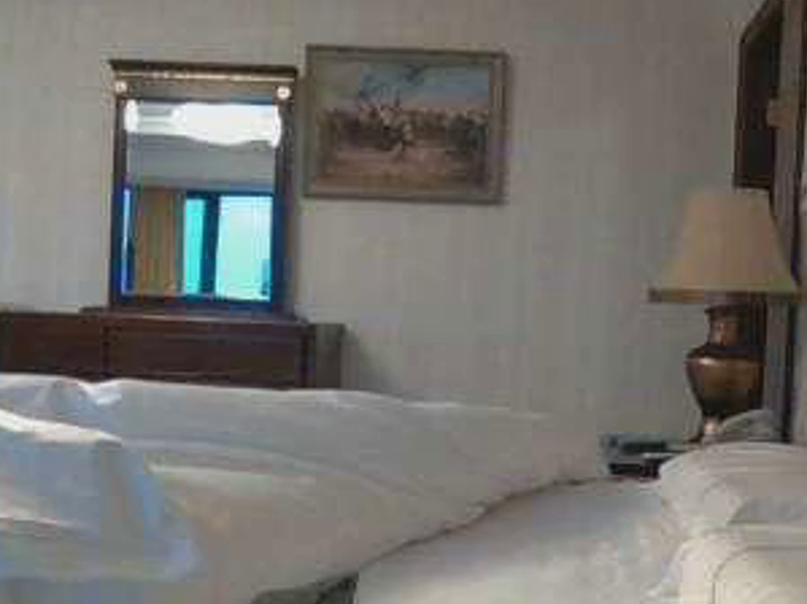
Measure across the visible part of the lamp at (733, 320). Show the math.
Physical size ≈ 57.3 cm
Edges: (691, 198), (758, 392)
Apparent size = √((758 − 691)² + (392 − 198)²) = 205 px
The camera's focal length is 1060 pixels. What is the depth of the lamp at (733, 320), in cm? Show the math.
Distance = focal length × physical size / apparent size = 1060 × 57.3 / 205 = 296.3 cm
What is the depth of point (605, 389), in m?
4.267
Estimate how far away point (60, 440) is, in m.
0.957
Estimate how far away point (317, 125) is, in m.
4.216
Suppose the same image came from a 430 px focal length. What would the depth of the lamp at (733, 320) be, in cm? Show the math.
Distance = focal length × physical size / apparent size = 430 × 57.3 / 205 = 120.2 cm
